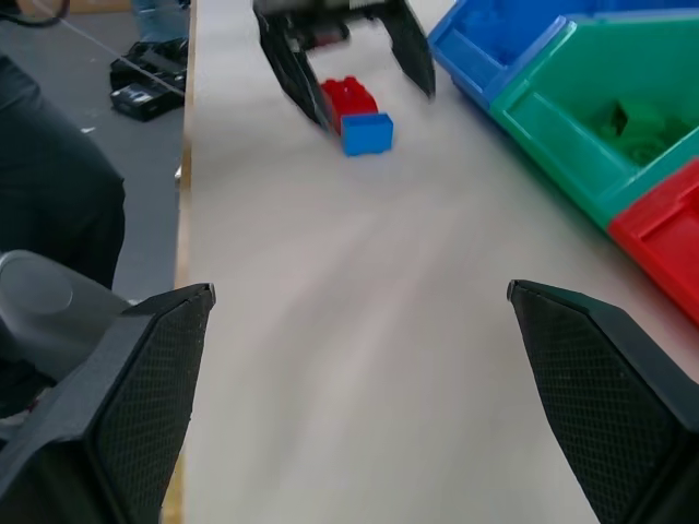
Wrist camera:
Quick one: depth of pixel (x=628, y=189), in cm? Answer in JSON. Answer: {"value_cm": 20.1}
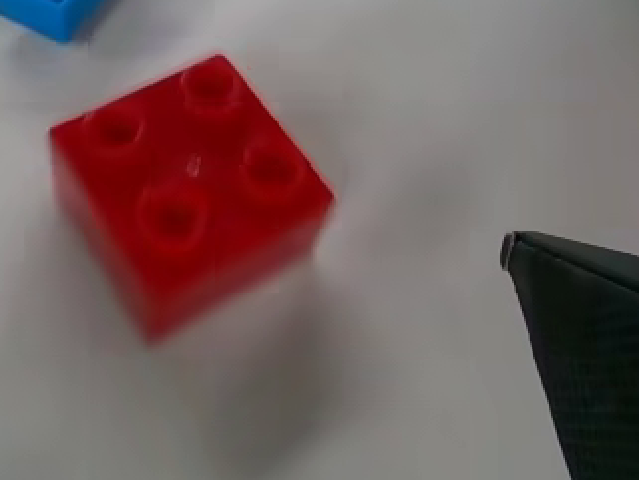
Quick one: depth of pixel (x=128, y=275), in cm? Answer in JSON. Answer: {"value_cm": 11.5}
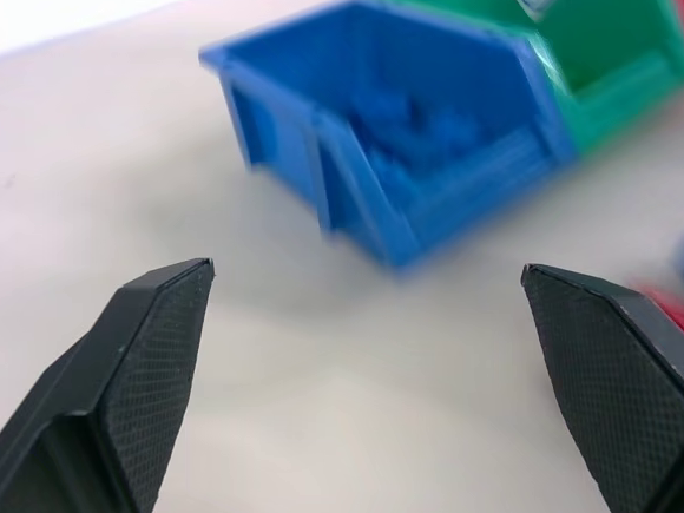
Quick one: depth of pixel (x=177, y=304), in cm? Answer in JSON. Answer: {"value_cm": 8.0}
